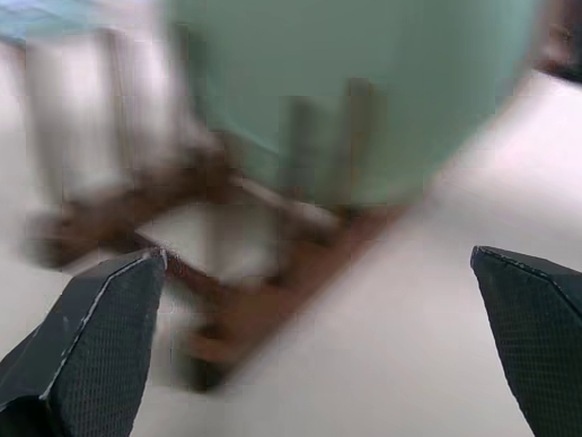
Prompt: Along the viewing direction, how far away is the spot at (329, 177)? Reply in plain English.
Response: Looking through the camera, the spot at (329, 177) is about 20 cm away.

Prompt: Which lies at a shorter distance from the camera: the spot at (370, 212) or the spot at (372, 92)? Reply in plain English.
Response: Looking at the spot at (370, 212) and the spot at (372, 92), the camera sits closer to the spot at (372, 92).

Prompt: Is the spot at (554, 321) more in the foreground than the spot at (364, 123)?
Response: yes

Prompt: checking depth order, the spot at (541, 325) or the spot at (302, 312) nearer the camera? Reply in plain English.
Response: In this photo, of the spot at (541, 325) and the spot at (302, 312), the one closer to the camera is the spot at (541, 325).

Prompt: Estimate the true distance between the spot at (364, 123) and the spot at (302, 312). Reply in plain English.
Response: distance from the spot at (364, 123) to the spot at (302, 312) is roughly 9 cm

